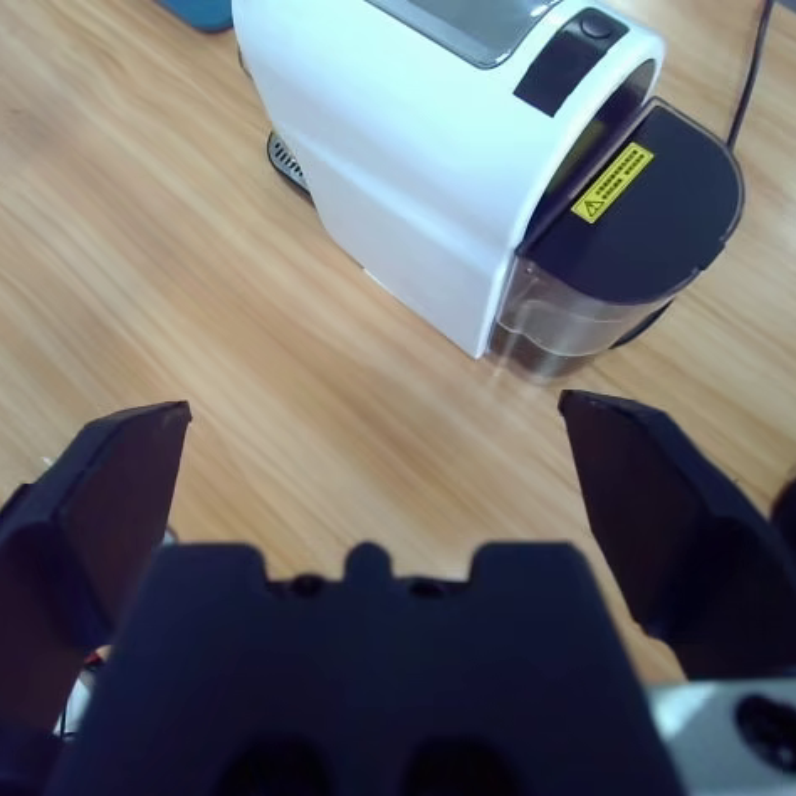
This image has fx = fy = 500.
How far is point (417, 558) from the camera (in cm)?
37.9
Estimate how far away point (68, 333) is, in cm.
45.2
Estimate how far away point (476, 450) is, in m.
0.39
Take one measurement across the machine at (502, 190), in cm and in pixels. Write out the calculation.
Actual span ≈ 27.2 cm
Endpoints: (303, 190), (744, 190)
Apparent span = 744 - 303 = 441 px
